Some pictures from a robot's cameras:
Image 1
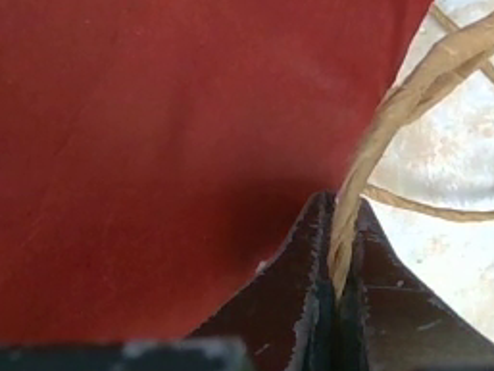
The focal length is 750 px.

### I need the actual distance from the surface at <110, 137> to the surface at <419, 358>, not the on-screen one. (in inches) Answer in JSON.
{"estimate_in": 4.8}

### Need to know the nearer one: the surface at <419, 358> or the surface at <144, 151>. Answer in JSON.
{"estimate": "surface at <419, 358>"}

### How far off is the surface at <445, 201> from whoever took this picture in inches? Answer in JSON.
{"estimate_in": 11.2}

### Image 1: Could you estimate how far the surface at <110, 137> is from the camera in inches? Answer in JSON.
{"estimate_in": 7.3}

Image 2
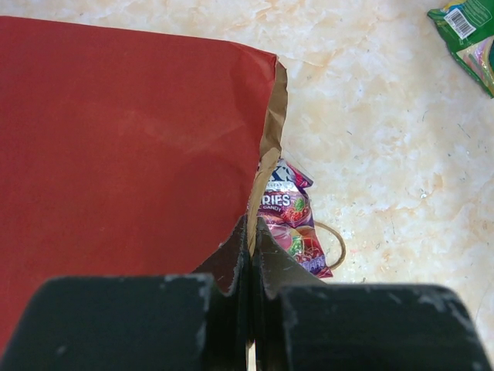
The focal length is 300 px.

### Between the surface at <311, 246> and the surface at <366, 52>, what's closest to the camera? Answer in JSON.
{"estimate": "surface at <311, 246>"}

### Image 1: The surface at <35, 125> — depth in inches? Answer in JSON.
{"estimate_in": 7.3}

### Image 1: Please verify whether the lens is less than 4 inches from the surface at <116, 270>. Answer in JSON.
{"estimate": false}

